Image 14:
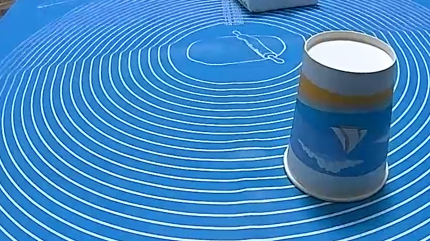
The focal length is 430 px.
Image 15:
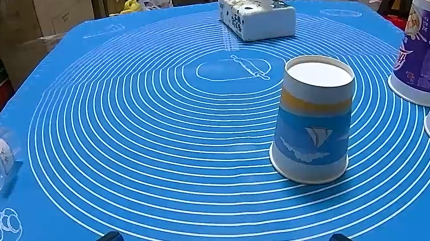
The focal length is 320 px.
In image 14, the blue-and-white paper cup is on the right.
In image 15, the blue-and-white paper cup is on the right.
